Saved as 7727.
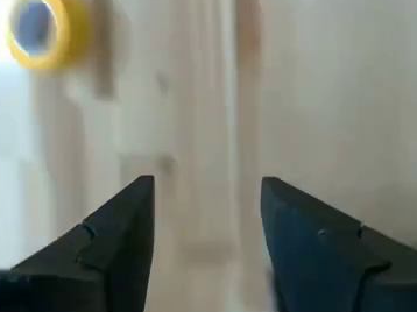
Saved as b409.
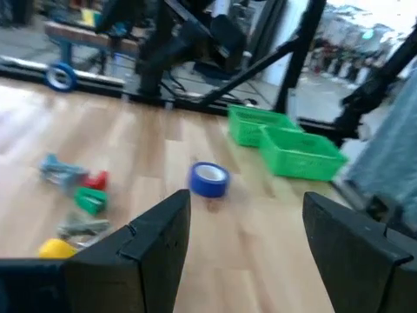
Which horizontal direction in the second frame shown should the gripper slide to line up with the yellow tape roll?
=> Left
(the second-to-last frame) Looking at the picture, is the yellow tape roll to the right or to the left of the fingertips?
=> Left
